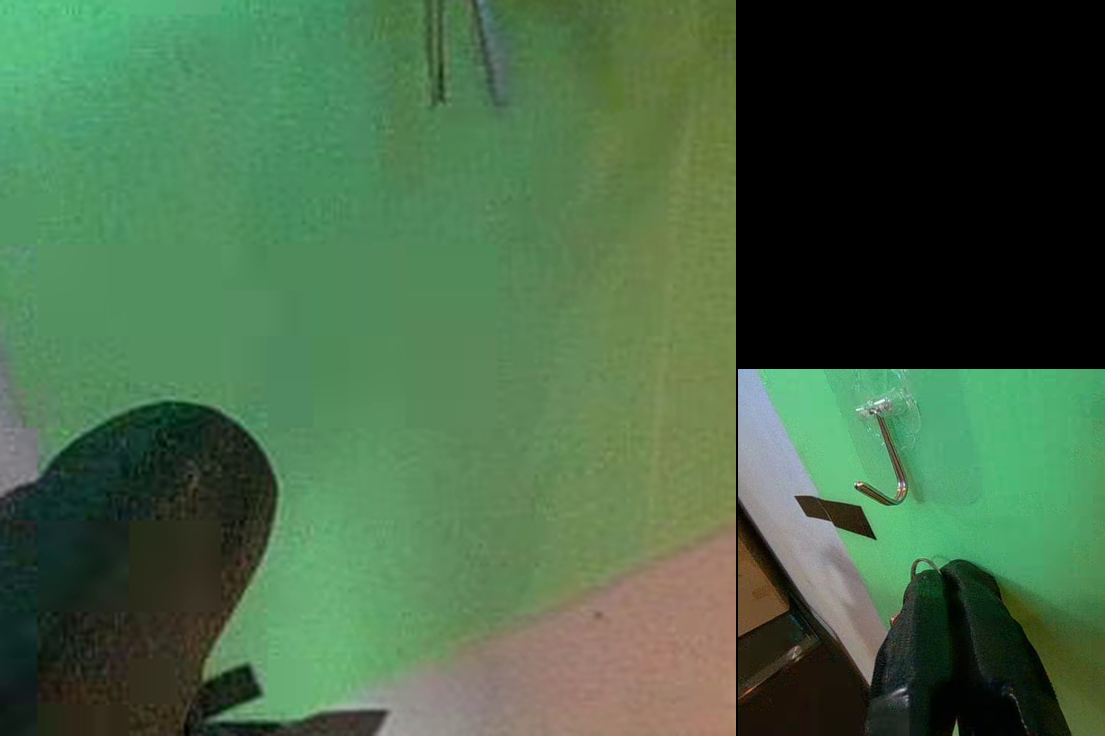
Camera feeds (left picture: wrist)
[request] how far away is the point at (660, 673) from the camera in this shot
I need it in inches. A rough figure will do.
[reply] 17 in
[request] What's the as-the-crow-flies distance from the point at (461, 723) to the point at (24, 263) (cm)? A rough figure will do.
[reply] 23 cm
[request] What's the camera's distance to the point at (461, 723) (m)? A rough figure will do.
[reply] 0.39 m
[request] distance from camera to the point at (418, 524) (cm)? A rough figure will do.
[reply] 32 cm
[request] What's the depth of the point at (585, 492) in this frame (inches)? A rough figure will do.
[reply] 14 in
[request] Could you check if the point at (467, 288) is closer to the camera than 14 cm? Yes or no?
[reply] no
